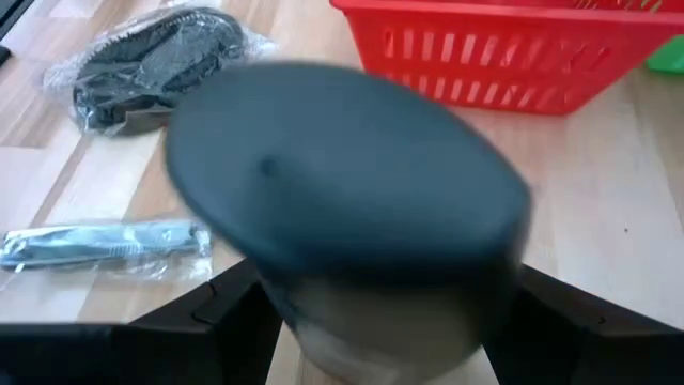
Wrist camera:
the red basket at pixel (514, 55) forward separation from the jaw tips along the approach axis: 3.2 centimeters
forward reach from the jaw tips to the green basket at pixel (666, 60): 6.4 centimeters
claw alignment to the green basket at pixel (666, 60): 12.9 centimeters to the right and 5.7 centimeters up
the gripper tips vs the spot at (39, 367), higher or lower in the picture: higher
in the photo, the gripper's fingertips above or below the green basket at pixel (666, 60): below
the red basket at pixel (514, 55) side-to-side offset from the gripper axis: 4.9 centimeters to the right
